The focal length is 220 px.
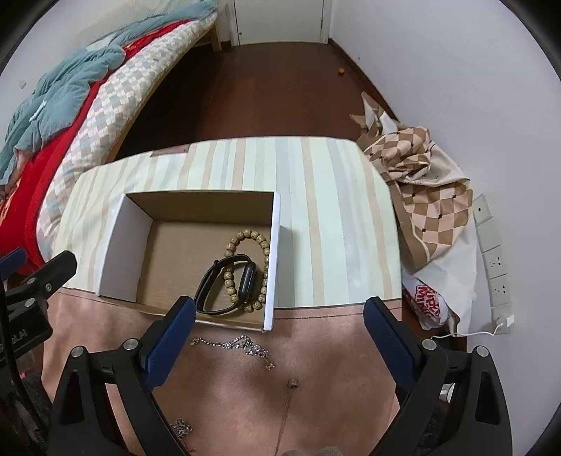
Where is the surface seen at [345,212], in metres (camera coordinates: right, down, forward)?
(0.082, -0.032, 0.257)

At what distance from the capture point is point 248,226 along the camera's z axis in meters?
0.250

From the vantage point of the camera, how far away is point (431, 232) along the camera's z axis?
0.498 m

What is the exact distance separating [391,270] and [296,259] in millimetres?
117

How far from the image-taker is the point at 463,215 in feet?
1.471

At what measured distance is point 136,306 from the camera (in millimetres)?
186

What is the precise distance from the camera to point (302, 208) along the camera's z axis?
0.854 feet

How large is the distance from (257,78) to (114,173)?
123.5 cm

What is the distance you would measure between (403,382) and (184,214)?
0.830 ft

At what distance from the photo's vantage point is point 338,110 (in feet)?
3.223

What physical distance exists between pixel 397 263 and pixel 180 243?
270 mm

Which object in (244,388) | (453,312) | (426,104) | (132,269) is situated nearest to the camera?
(244,388)

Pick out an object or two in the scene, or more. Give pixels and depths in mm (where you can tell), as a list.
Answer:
- open cardboard box [115, 241]: 183 mm
- wall socket strip [495, 260]
- checkered bag [428, 196]: 537 mm
- black smart band [224, 281]
- wooden bead bracelet [247, 235]
- silver chain [238, 346]

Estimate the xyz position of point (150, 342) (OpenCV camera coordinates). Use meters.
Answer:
(-0.049, 0.040, 0.065)

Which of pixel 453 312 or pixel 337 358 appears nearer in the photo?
pixel 337 358

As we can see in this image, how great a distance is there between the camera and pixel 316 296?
223 millimetres

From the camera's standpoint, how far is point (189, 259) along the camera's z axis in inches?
9.38

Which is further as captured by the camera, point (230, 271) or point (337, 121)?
point (337, 121)
